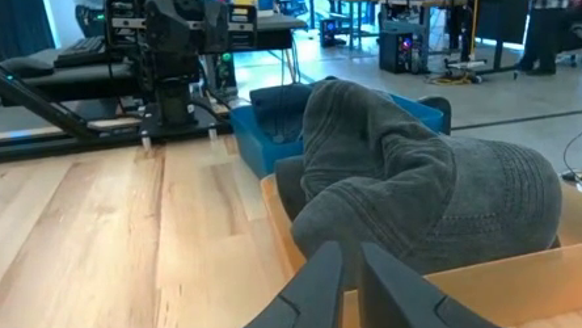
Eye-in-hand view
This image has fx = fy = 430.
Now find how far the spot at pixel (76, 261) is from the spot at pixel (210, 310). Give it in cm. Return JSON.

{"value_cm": 16.1}

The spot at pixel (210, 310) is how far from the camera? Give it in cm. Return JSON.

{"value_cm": 33.6}

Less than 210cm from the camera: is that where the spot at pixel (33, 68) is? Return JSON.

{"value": true}

